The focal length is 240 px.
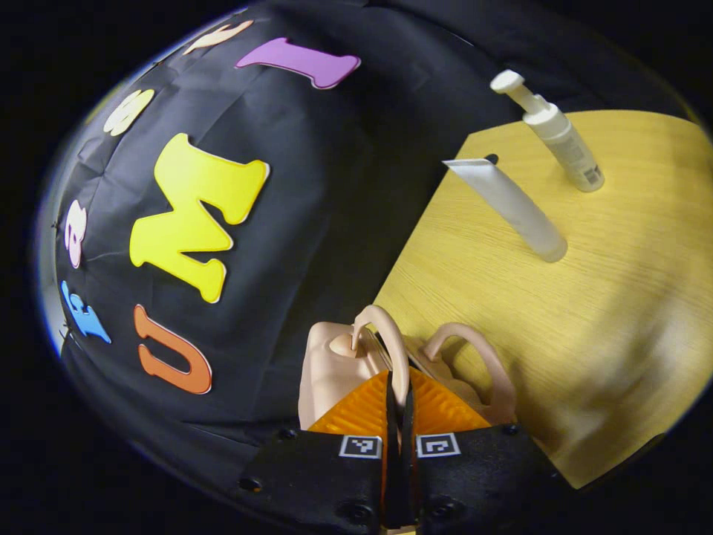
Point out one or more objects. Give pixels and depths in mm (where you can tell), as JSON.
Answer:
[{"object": "table", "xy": [596, 297], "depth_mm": 131}, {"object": "suitcase", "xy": [332, 363]}]

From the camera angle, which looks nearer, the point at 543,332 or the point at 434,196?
the point at 543,332

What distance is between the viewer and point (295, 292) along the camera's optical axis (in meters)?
0.50

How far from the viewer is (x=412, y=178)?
1.571 ft

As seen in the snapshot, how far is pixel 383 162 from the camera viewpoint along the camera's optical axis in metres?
0.45

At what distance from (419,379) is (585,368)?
161 millimetres

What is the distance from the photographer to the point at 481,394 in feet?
0.64

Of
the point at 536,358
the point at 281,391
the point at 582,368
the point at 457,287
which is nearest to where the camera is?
the point at 582,368

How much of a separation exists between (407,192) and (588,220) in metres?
0.38

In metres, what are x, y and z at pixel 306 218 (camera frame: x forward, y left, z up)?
(0.452, 0.101, 0.109)

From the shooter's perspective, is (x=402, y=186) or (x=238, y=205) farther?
(x=402, y=186)

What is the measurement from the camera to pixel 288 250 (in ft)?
1.53

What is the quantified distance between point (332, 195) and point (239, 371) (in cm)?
55.6

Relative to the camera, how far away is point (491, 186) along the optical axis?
0.14 meters

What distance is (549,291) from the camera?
0.608 feet

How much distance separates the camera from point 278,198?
43.0 centimetres

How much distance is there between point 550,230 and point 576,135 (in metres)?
0.12

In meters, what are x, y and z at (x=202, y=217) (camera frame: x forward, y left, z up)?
(0.413, 0.328, 0.116)
